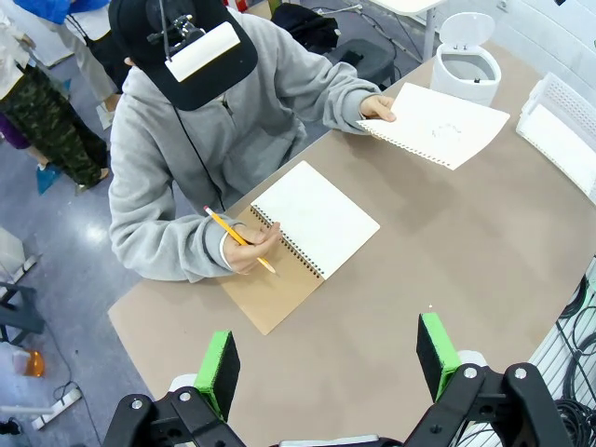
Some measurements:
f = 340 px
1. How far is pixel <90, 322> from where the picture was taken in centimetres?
150.9 cm.
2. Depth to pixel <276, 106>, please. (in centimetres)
68.5 cm.
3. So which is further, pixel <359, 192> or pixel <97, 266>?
Pixel <97, 266>.
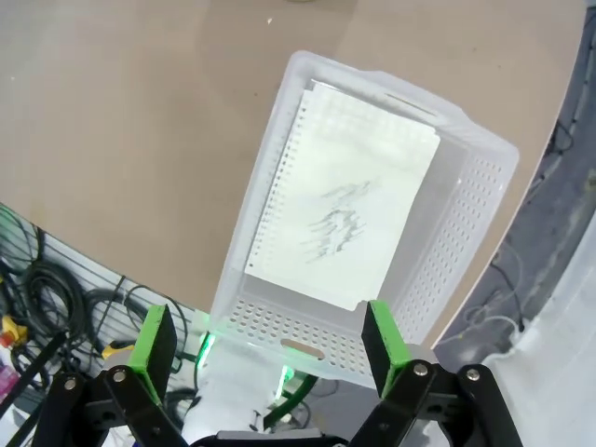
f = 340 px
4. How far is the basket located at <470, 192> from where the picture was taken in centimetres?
30.9 cm.
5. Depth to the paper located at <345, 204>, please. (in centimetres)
35.6 cm.
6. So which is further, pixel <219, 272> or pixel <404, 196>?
Pixel <219, 272>.
